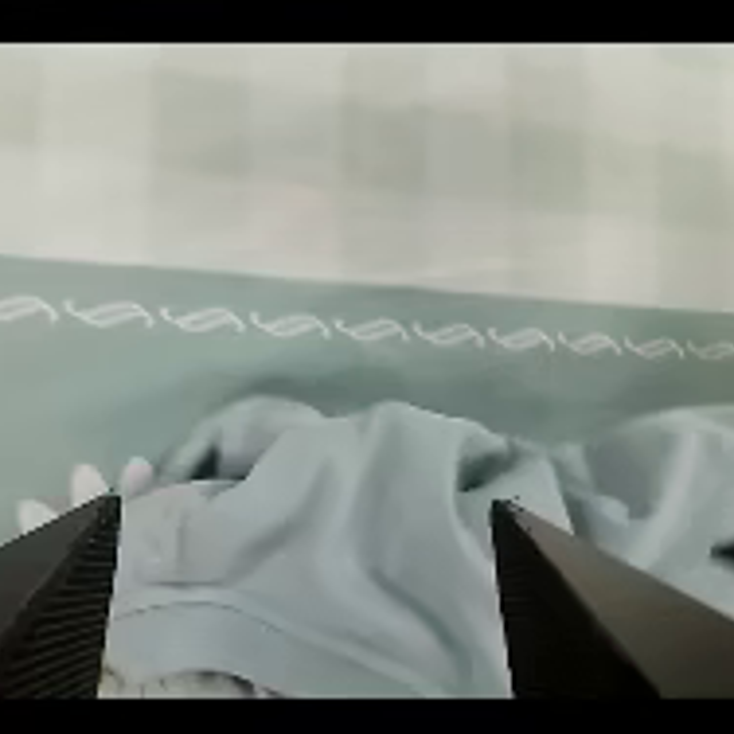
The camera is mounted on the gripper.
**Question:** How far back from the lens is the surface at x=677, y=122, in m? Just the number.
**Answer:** 0.445

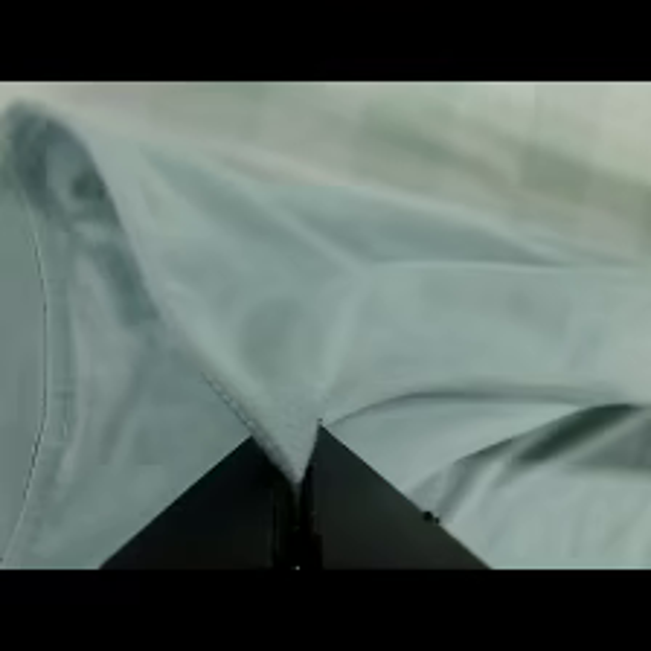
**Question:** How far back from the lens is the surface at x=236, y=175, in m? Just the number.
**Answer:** 0.245

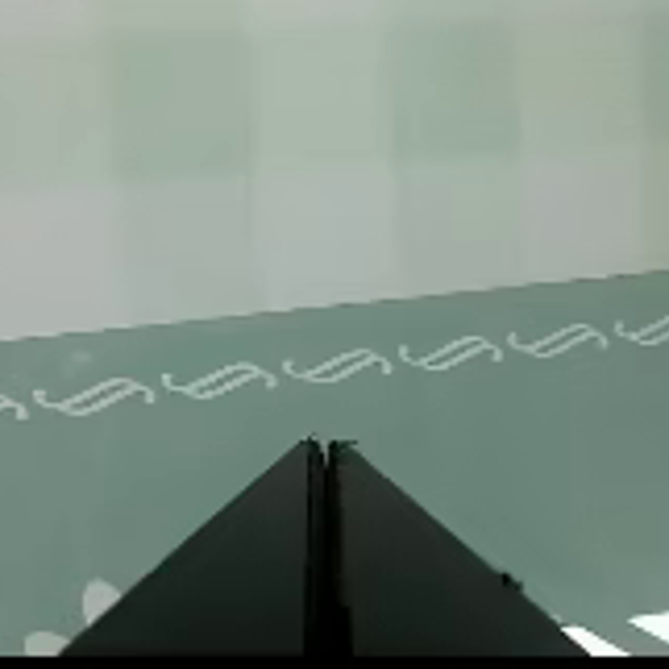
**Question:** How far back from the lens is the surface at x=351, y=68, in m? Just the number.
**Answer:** 0.277

